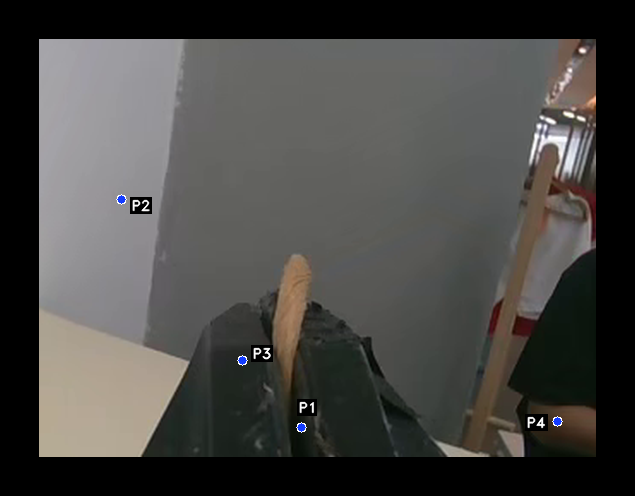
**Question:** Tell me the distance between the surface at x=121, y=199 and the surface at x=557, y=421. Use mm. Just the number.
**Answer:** 664

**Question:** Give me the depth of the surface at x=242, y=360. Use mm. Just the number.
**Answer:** 72

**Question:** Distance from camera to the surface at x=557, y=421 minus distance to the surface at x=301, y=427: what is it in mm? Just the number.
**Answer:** 892

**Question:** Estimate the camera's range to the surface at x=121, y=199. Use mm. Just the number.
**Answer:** 909

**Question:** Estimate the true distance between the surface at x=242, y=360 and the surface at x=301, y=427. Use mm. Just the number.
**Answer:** 10

